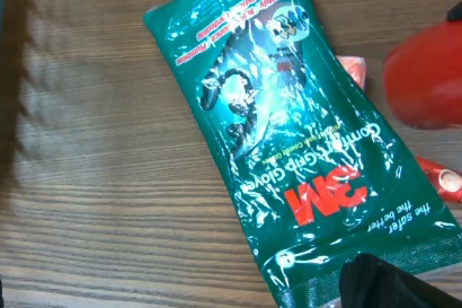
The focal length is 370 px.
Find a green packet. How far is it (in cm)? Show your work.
Location: (335, 198)
Edges: (228, 189), (368, 101)
Span in pixels = √((368 − 228)² + (189 − 101)²) = 165 px
Physical span ≈ 12.7 cm
Distance = focal length × physical span / span in pixels = 370 × 12.7 / 165 = 28.5 cm
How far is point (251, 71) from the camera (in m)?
0.301
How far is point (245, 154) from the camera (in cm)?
30.3
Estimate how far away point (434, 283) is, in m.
0.293
